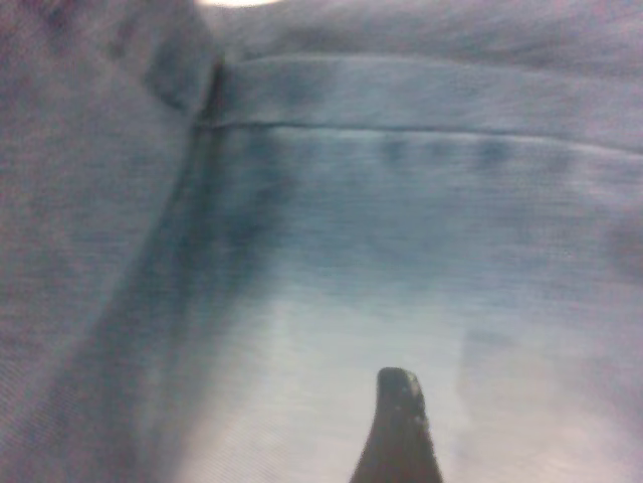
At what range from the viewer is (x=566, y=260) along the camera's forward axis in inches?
7.13

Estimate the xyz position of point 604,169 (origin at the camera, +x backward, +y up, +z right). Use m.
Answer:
(-0.178, 0.022, 0.083)

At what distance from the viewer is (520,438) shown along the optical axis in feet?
0.603

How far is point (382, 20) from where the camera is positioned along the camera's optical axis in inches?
8.13

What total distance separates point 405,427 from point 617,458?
0.106m

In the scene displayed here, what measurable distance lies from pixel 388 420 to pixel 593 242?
0.351ft

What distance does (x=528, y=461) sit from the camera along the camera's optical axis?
0.599ft

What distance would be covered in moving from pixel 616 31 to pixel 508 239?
0.220 ft

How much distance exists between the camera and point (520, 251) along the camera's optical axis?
0.186m

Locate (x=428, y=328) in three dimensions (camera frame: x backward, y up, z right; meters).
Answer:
(-0.195, -0.026, 0.036)

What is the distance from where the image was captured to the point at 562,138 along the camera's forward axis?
18.3cm

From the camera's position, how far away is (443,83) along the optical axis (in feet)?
0.651

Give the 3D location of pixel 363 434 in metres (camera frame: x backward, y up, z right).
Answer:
(-0.201, -0.061, 0.015)

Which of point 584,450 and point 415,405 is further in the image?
point 584,450

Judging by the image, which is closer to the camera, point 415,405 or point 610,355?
point 415,405

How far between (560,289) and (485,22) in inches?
3.38

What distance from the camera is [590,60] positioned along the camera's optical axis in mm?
181

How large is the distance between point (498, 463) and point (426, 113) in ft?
0.366

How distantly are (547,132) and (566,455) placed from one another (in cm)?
9.5

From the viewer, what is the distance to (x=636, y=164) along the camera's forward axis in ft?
0.572

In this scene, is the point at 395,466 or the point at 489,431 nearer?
the point at 395,466
